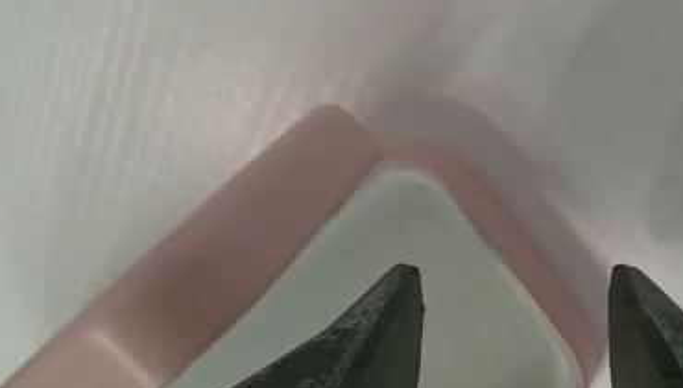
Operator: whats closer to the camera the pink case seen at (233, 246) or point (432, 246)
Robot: The pink case seen at (233, 246).
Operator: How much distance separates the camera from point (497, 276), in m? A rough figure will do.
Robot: Approx. 0.17 metres.
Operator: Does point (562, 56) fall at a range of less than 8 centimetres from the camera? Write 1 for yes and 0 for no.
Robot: 0
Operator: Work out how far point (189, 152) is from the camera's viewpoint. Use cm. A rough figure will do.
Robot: Approx. 21 centimetres.
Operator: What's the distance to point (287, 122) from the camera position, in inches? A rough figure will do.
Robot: Approx. 7 inches.
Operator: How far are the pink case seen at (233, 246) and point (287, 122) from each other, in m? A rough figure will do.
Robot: Approx. 0.07 metres.
